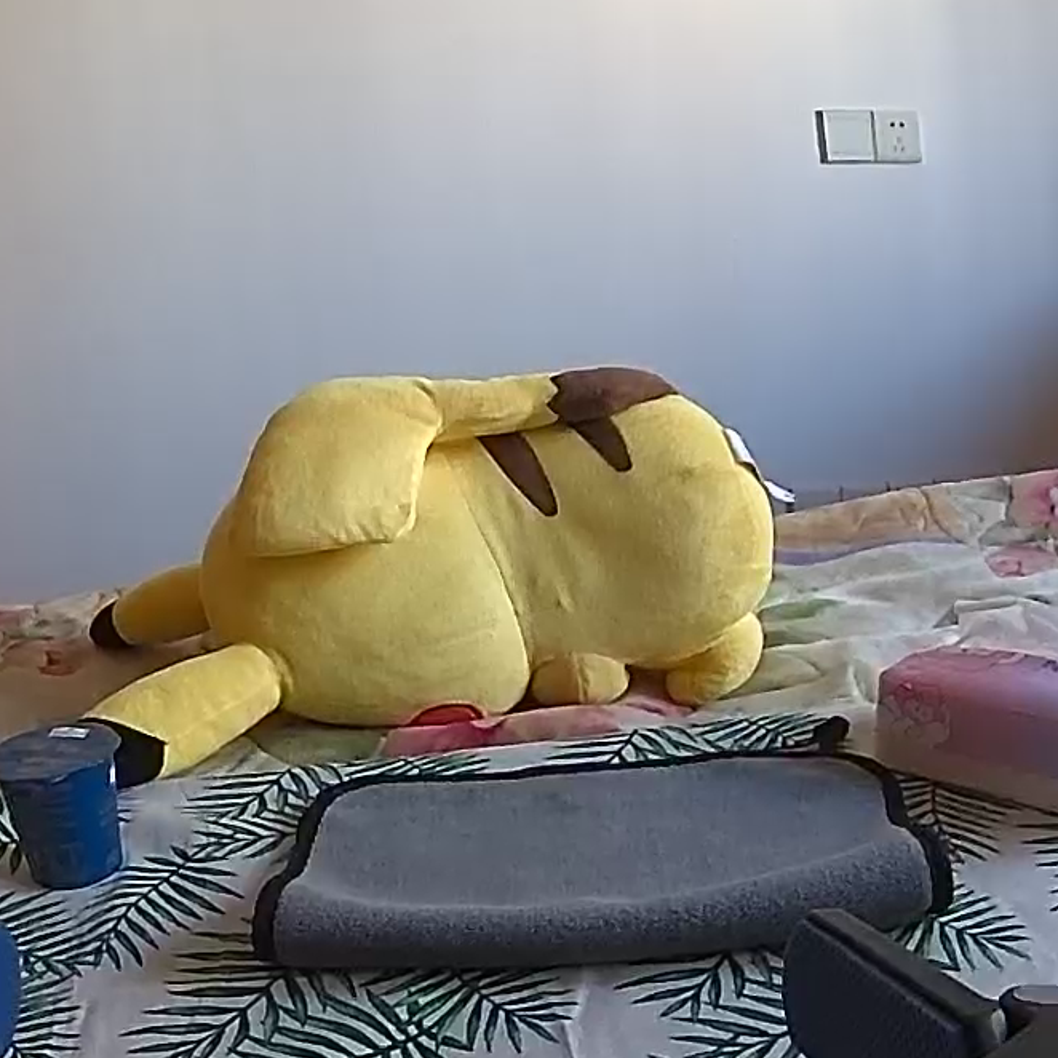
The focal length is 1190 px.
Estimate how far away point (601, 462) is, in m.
0.779
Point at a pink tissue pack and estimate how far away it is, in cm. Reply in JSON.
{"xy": [1041, 732], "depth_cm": 53.7}
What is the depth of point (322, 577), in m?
0.743
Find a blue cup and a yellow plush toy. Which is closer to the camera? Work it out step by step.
Blue cup: at (56, 775), depth ≈ 55.6 cm
Yellow plush toy: at (499, 544), depth ≈ 77.7 cm
Depths: 55.6 < 77.7
Closer to the camera: blue cup
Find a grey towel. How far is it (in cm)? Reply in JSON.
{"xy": [704, 854], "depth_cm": 53.8}
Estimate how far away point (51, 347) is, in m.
1.752
